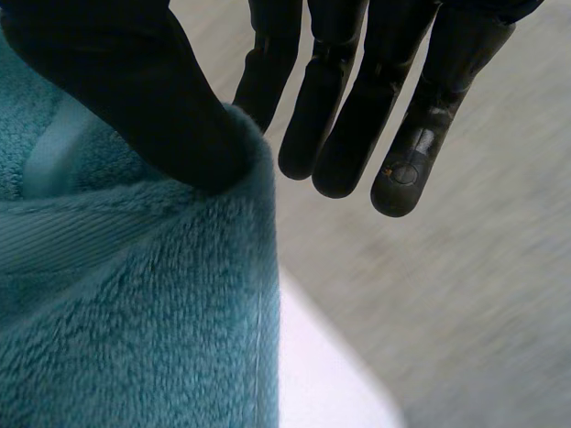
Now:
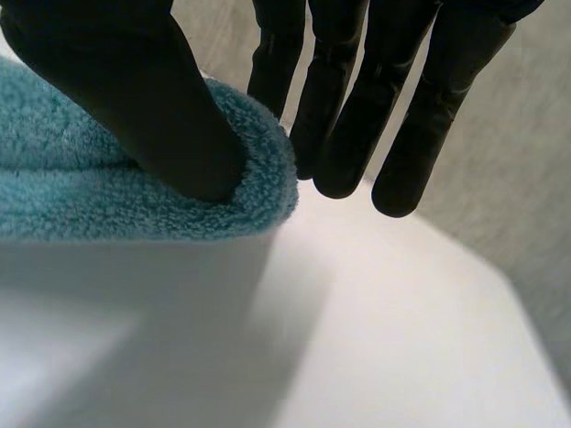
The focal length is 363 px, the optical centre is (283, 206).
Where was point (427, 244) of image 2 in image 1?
[335, 374]
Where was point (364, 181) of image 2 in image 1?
[296, 289]
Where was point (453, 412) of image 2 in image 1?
out of view
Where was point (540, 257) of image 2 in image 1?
[438, 404]
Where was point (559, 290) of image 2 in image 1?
out of view
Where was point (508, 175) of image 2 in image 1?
[426, 321]
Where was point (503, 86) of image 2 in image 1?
[438, 242]
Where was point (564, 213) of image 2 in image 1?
[466, 369]
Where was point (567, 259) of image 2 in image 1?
[461, 413]
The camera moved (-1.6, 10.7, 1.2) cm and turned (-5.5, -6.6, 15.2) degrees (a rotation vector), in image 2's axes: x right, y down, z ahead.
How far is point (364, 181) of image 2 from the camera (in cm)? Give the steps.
Same point in image 1: (296, 289)
Lens distortion: small
Corrected for the turn = (296, 289) rotated by (5.5, 6.6, -15.2) degrees = (354, 242)
Shift in y = 242 - 181 = 61 px
Pixels from centre = 242 - 206 = 36 px
Depth = (focal length · move down - pixels from centre · move ahead) / shift = (363 · 10.7 - 36 · 1.2) / 61 = (3884.1 - 43.2) / 61 = 3840.9 / 61 = 63.0 cm
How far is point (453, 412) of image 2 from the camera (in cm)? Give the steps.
Same point in image 1: out of view, so can't triangulate
Depth by eye ≈ 25.4 cm
